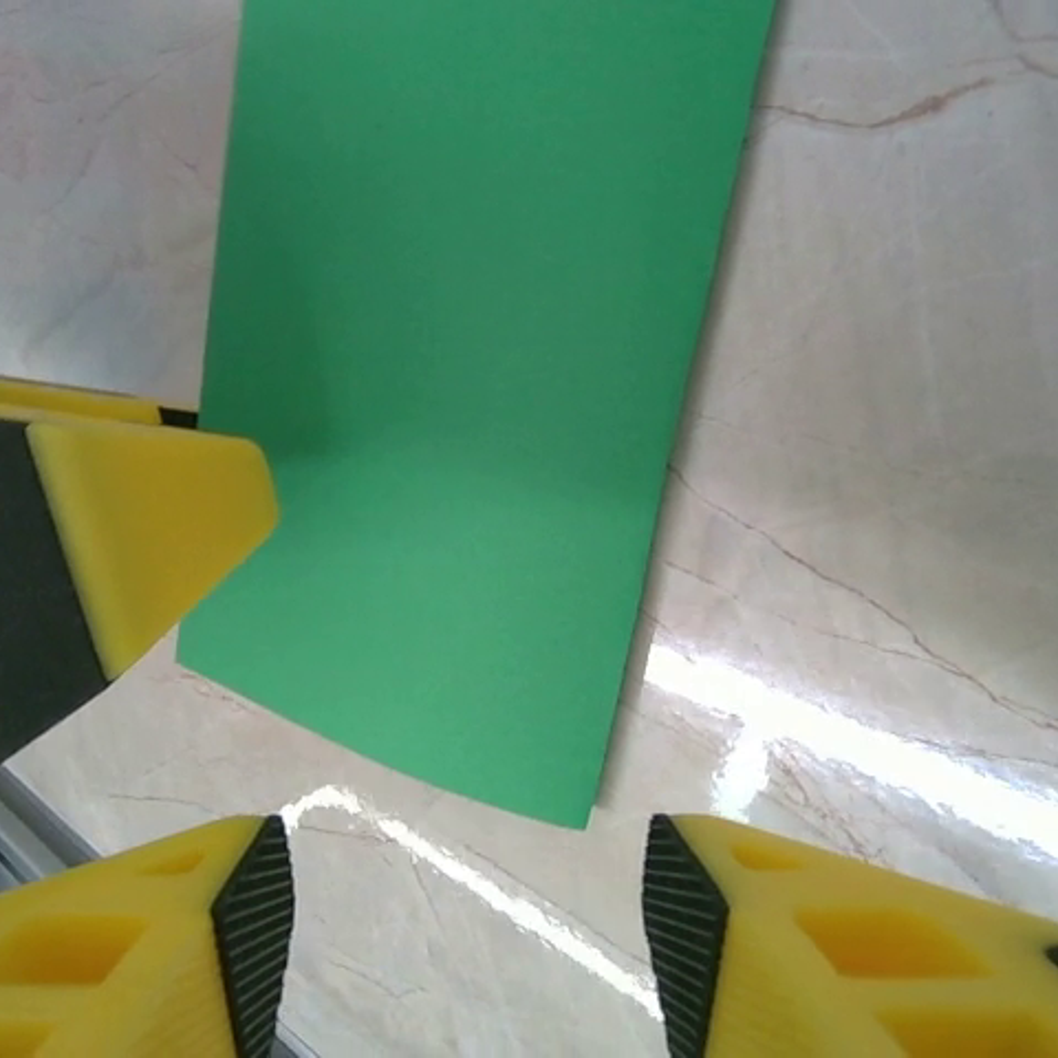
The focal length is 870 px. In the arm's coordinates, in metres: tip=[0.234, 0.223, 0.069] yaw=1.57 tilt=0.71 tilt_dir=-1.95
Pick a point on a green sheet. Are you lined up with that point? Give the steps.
Green sheet: at (479, 188)
Going straight down, the gripper lands at: (705, 682)
Gap right in the picture ≈ -0.041 m
Gap up in the picture ≈ 0.080 m
Picture right, in the arm's axes = (cos(yaw), sin(yaw)) = (cos(1.57), sin(1.57)) = (0.001, 1.000)
Picture up, in the arm's axes = (-sin(yaw), cos(yaw)) = (-1.000, 0.001)
Move = gap right × picture right + gap up × picture up = -0.041 × (0.001, 1.000) + 0.080 × (-1.000, 0.001) = (-0.080, -0.041) m
Goal = tip + move = (0.234, 0.223) + (-0.080, -0.041) = (0.154, 0.182) m
Length of the move = √((-0.080)² + (-0.041)²) = 0.090 m
Lined up (within 0.02 m)? 0.090 ≥ 0.02, so no
